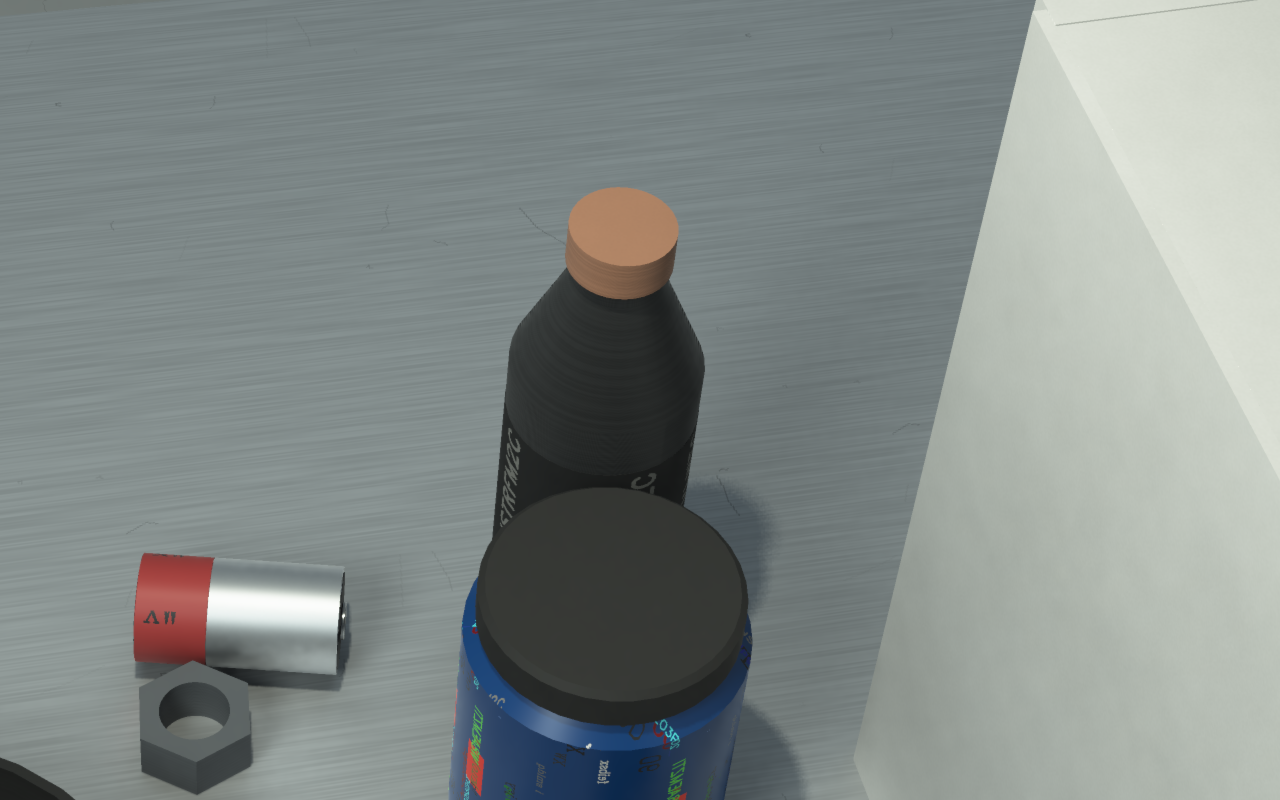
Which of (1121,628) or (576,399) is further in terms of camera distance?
(576,399)

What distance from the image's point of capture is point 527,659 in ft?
2.842

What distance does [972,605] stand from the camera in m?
0.865

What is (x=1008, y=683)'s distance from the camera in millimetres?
847

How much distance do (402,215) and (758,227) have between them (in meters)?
0.124

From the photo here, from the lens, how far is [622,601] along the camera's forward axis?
2.894 ft

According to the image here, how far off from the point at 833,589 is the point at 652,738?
170 mm

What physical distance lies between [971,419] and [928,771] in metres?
0.126

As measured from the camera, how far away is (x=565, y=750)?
876mm

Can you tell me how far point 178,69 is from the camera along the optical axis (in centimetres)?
116.3

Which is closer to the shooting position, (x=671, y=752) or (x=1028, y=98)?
(x=1028, y=98)

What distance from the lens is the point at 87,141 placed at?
1.135 metres

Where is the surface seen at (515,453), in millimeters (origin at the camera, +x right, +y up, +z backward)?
(-36, -15, -930)

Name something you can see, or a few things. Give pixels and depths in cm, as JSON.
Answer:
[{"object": "jar", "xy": [601, 655], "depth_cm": 86.9}]

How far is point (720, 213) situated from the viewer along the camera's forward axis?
1.140 metres

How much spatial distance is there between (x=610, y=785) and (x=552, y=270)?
10.77 inches

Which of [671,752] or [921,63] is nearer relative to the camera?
[671,752]

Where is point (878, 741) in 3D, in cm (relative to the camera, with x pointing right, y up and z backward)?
(7.1, -10.1, -96.2)
